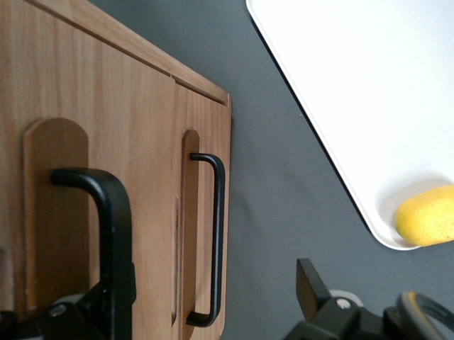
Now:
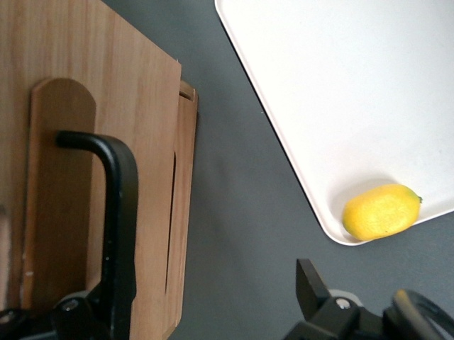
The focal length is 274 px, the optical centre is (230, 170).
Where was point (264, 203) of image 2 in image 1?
[307, 208]
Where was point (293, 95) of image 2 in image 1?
[334, 95]
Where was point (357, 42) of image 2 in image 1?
[404, 34]
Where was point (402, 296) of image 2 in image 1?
on the gripper
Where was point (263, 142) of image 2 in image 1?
[303, 145]
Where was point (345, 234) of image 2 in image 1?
[396, 238]
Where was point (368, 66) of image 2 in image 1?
[417, 60]
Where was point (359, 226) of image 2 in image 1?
[416, 231]
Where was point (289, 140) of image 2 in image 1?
[331, 142]
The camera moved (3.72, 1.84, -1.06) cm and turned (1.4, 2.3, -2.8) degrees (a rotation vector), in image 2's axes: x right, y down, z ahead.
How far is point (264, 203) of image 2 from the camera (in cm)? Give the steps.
In image 1: (307, 208)
Lens distortion: small
Corrected for the turn = (307, 208) rotated by (-1.4, -2.3, 2.8) degrees = (293, 218)
Disparity in x = 293 - 264 = 29 px
Pixels from centre = 293 - 230 = 63 px
Depth = (focal length · move right - pixels from centre · move ahead) / disparity = (274 · 3.72 - 63 · (-1.06)) / 29 = (1019.28 - (-66.78)) / 29 = 1086.06 / 29 = 37.5 cm
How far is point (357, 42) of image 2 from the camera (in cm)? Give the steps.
In image 1: (404, 34)
Lens distortion: small
Corrected for the turn = (404, 34) rotated by (-1.4, -2.3, 2.8) degrees = (393, 53)
Disparity in x = 393 - 357 = 36 px
Pixels from centre = 393 - 230 = 163 px
Depth = (focal length · move right - pixels from centre · move ahead) / disparity = (274 · 3.72 - 163 · (-1.06)) / 36 = (1019.28 - (-172.78)) / 36 = 1192.06 / 36 = 33.1 cm
